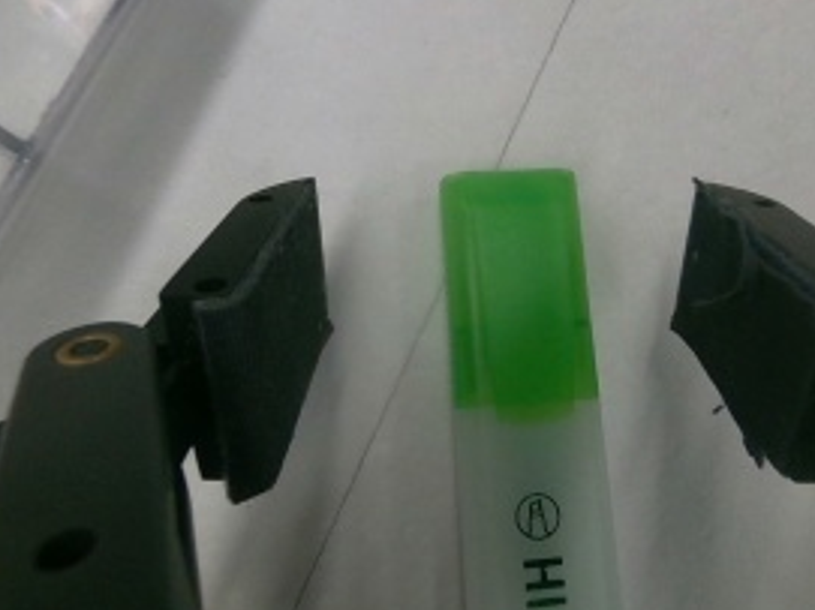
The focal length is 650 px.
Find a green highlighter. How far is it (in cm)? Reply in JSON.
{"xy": [533, 491], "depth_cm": 9.7}
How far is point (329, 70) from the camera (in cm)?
12.1
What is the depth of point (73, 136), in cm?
11.6
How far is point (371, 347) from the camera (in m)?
0.113
